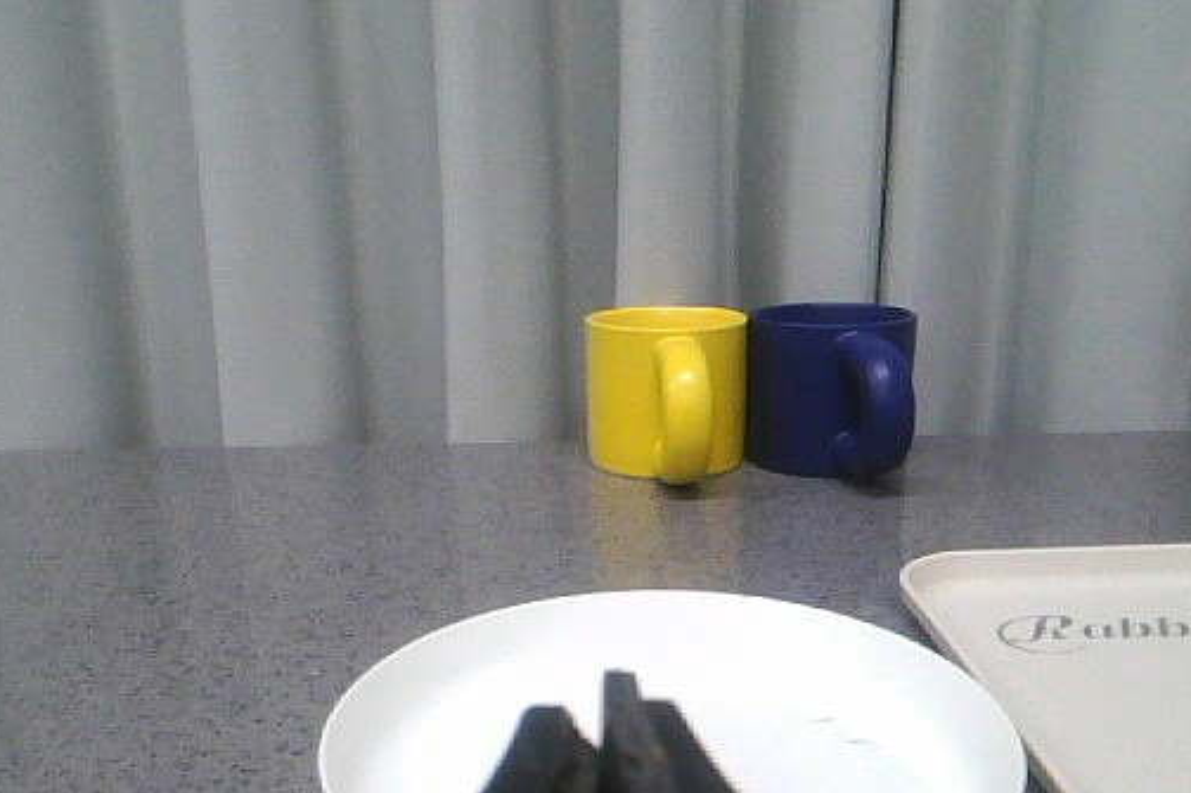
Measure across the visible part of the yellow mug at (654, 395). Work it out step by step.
Physical size: about 8.3 cm
Edges: (588, 395), (744, 395)
Size in pixels = 744 - 588 = 156 px
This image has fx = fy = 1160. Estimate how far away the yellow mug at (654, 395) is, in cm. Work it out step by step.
Depth = focal length * physical size / size in pixels = 1160 * 8.3 / 156 = 61.7 cm
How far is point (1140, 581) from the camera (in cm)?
45.0
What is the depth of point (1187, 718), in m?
0.35
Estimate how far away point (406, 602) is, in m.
0.45
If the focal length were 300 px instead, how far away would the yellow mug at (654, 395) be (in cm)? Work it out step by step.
Depth = focal length * physical size / size in pixels = 300 * 8.3 / 156 = 16.0 cm
